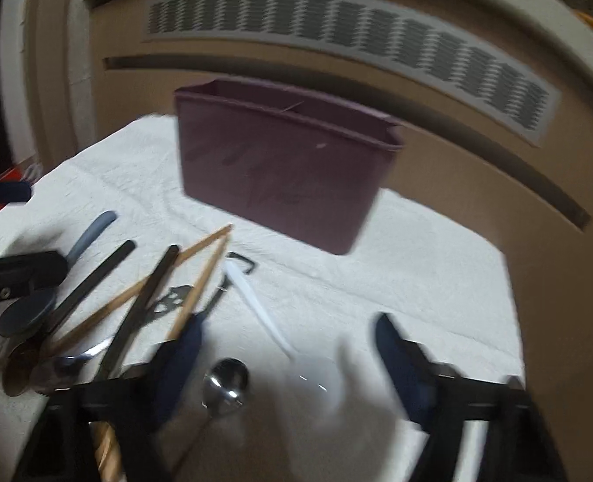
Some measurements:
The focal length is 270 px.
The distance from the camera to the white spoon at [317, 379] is 6 in.
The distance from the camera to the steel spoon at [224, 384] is 5 in.
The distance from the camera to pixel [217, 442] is 4 in.
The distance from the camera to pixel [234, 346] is 6 in.
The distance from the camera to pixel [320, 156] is 7 in.
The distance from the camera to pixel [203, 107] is 7 in.
